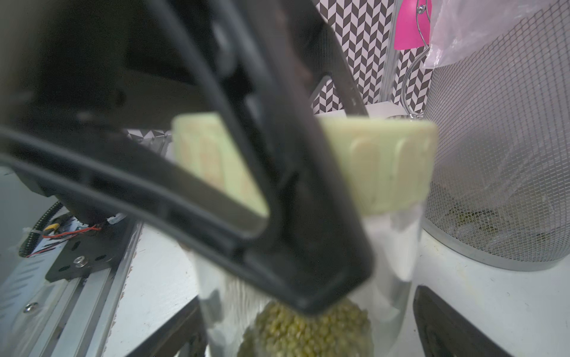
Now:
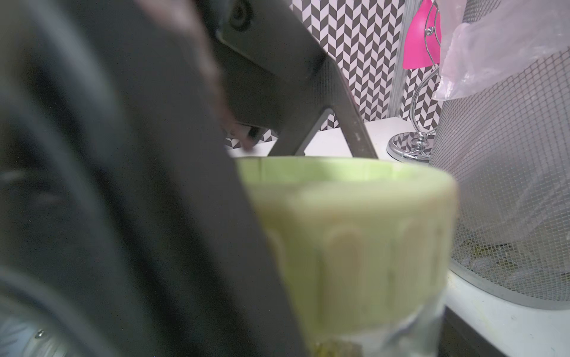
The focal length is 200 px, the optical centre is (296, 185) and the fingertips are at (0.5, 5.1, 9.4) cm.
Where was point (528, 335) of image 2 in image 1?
[504, 293]
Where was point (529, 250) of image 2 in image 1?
[508, 213]
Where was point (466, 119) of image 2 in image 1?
[453, 88]
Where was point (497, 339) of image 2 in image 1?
[476, 299]
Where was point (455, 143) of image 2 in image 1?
[443, 114]
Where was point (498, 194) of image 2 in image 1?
[481, 160]
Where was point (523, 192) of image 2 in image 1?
[505, 156]
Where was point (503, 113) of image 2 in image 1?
[488, 78]
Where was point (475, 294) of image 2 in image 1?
[459, 260]
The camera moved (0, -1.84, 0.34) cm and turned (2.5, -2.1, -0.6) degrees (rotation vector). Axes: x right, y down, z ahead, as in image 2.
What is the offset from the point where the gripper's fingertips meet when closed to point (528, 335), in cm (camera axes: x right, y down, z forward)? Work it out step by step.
In image 1: (504, 293)
Lens distortion: small
With the camera's turn undone = (504, 293) rotated by (-2.5, 2.1, 0.6) degrees = (524, 312)
Shift in y = 312 - 335 = -23 px
Pixels from centre = 312 - 185 = 127 px
Depth = (focal length * move down - pixels from centre * move ahead) / shift = (200 * (-1.84) - 127 * 0.34) / (-23) = (-368 - 43.18) / (-23) = -411.18 / (-23) = 17.9 cm
Right of the camera ≈ 20.9 cm
Down from the camera ≈ 12.6 cm
Offset = (right, down, depth) - fingertips = (20.9, 12.6, 17.9) - (0.5, 5.1, 9.4) = (20.4, 7.5, 8.5) cm
Between the fingers? no
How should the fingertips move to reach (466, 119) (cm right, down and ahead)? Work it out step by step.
In image 1: (453, 88)
Lens distortion: small, but non-square pixels can throw off triangulation
Depth ≈ 17.5 cm
Right of the camera ≈ 14.9 cm
Down from the camera ≈ -5.4 cm
Offset = (right, down, depth) - fingertips = (14.9, -5.4, 17.5) - (0.5, 5.1, 9.4) = (14.4, -10.5, 8.1) cm
Between the fingers? no
